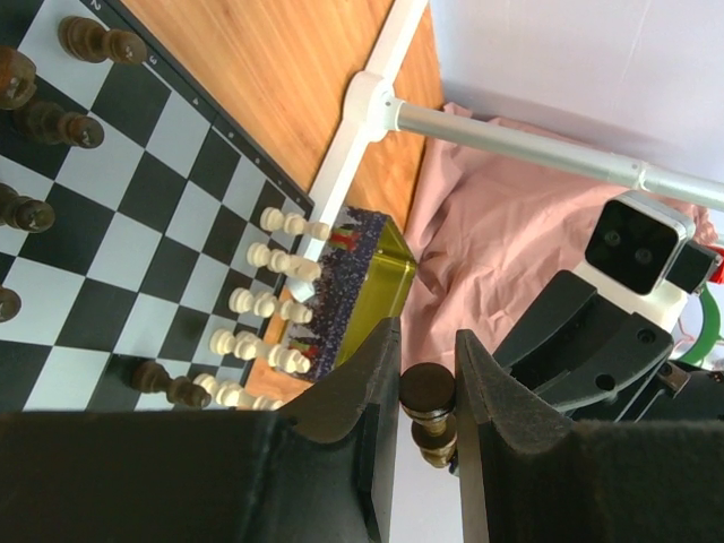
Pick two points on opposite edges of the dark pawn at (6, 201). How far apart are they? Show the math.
True size ≈ 1.3 cm
Endpoints: (2, 225), (9, 187)
Apparent size = √((9 − 2)² + (225 − 187)²) = 39 px
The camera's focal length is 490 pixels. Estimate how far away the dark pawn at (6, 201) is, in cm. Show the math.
Distance from the camera = focal length × true size ÷ apparent size = 490 × 1.3 ÷ 39 = 16.3 cm
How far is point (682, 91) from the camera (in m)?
0.596
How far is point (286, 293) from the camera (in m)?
0.391
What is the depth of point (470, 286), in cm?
70.4
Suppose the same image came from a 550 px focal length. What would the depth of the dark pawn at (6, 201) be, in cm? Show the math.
Distance from the camera = focal length × true size ÷ apparent size = 550 × 1.3 ÷ 39 = 18.3 cm
